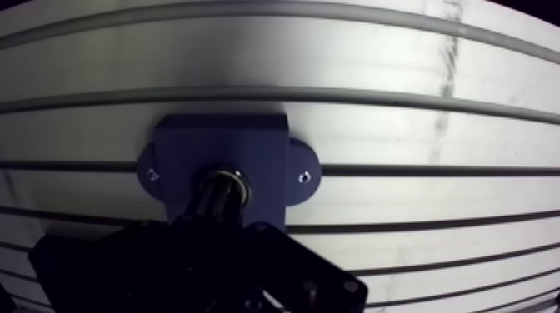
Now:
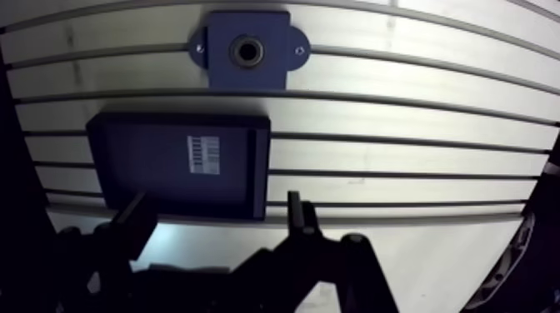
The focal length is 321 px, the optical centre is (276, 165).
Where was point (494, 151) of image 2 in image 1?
[540, 252]
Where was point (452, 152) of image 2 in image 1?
[495, 265]
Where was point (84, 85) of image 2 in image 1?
[21, 201]
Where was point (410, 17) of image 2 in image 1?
[468, 111]
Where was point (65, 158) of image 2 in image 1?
[22, 271]
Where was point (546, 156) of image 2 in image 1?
out of view
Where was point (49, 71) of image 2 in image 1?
out of view
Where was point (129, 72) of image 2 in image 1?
[69, 194]
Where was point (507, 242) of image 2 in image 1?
out of view
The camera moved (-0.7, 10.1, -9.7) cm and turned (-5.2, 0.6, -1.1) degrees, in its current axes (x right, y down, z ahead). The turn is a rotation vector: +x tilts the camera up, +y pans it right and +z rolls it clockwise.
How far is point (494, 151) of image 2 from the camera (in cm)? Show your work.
Same point in image 1: (540, 252)
Lens distortion: too large to triangulate
Depth ≈ 37.1 cm
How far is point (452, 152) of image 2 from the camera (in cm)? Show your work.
Same point in image 1: (495, 265)
Lens distortion: too large to triangulate
Depth ≈ 37.1 cm
